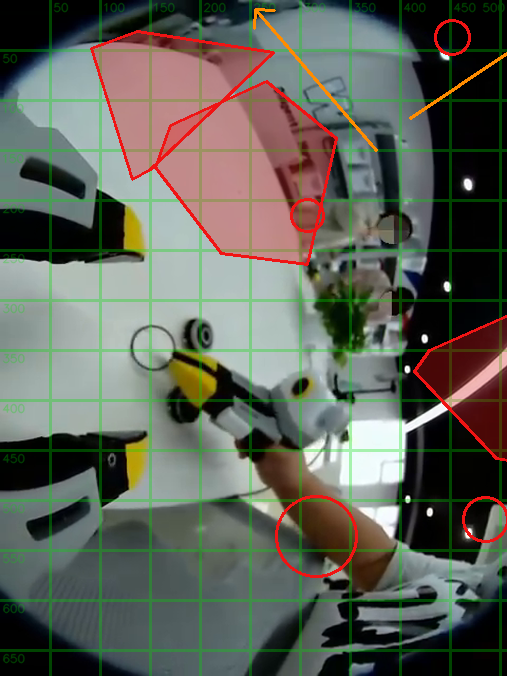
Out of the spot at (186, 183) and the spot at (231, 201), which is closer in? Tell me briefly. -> The spot at (186, 183) is in front.
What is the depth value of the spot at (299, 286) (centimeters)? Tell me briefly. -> Depth: 97.3 cm.
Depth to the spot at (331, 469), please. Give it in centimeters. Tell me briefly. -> Estimated at 399.1 cm.
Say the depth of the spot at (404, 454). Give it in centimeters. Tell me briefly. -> Its depth is about 359.3 cm.
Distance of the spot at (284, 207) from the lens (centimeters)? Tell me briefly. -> I'd say 91.0 cm.
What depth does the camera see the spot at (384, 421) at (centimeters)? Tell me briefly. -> Somewhere near 406.1 cm.
